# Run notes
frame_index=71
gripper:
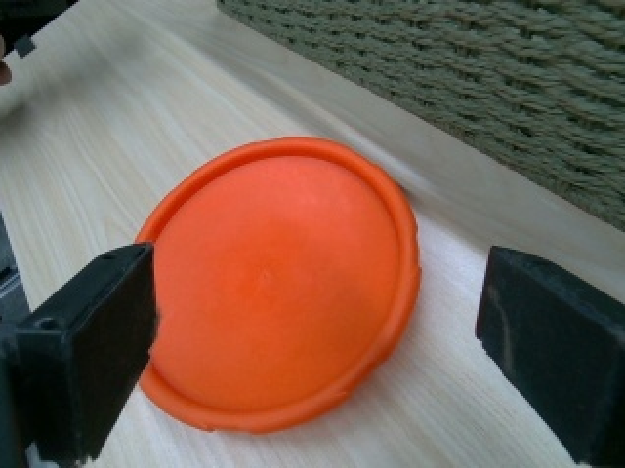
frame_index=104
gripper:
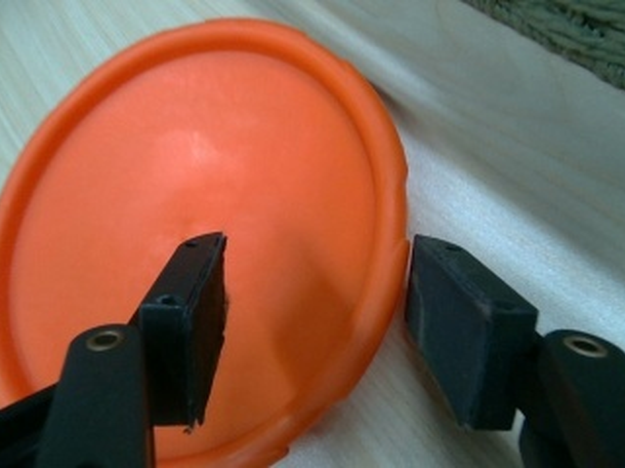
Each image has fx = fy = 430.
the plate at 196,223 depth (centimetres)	14.2
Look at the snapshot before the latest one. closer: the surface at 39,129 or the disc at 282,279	disc at 282,279
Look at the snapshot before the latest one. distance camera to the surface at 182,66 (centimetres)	34.5
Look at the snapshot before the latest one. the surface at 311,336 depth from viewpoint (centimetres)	18.9
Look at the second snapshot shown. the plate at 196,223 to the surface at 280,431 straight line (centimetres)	7.3
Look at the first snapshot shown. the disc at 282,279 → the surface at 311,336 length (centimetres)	3.4
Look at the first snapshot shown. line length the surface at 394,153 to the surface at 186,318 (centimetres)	13.9
